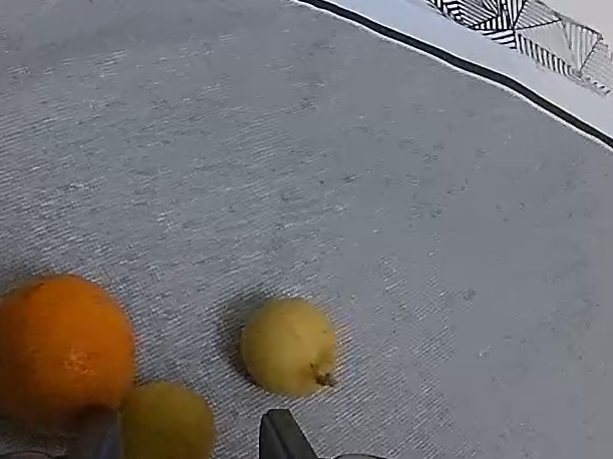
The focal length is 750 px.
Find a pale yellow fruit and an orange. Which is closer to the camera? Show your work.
Pale yellow fruit: pixel (290, 343), depth ≈ 19.6 cm
Orange: pixel (55, 343), depth ≈ 17.2 cm
Comparison: 17.2 < 19.6
Answer: orange
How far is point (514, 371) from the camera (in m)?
0.241
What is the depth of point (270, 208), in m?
0.234
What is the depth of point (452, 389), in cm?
23.1
